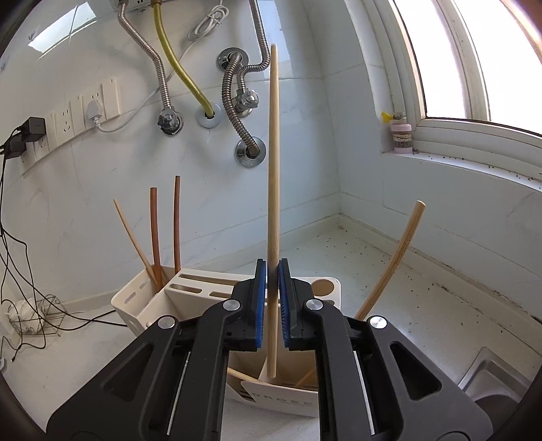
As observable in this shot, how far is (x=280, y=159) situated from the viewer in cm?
45.5

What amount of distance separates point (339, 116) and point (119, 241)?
1.909 feet

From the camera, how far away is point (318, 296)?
0.140 meters

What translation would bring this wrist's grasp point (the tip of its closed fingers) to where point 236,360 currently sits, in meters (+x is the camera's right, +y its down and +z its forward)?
(-0.037, 0.121, 0.054)

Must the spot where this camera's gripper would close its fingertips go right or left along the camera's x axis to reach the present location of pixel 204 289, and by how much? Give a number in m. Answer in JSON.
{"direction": "left", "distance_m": 0.058}

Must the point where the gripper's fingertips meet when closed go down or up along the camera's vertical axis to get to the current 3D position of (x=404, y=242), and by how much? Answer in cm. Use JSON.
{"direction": "up", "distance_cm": 1.9}

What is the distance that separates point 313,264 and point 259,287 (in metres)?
0.368

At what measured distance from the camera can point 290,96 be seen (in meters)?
0.415

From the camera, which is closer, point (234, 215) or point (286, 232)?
point (234, 215)

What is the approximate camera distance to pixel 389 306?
28.2 cm

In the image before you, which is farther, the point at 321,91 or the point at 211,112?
the point at 321,91

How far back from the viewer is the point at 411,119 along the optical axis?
0.321 meters

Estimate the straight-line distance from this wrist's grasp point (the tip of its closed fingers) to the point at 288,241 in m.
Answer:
0.395

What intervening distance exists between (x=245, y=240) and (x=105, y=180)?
13.74 inches

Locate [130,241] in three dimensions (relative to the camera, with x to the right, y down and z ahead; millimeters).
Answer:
(-309, 57, 384)

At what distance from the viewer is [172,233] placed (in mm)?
417

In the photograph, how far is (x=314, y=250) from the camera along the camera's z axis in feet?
1.607

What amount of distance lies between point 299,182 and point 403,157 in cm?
25.0

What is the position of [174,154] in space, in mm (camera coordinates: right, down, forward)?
(-188, -120, 370)

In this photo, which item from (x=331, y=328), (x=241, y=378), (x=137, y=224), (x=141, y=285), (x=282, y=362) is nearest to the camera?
(x=331, y=328)

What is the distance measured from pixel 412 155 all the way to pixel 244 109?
0.340 m

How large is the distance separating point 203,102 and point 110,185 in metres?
0.252

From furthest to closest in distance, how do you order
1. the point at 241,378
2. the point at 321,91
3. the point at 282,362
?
1. the point at 321,91
2. the point at 282,362
3. the point at 241,378

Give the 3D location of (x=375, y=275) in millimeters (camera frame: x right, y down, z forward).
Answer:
(207, 120, 360)

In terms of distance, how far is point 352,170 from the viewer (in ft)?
1.529

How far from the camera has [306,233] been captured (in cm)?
53.5
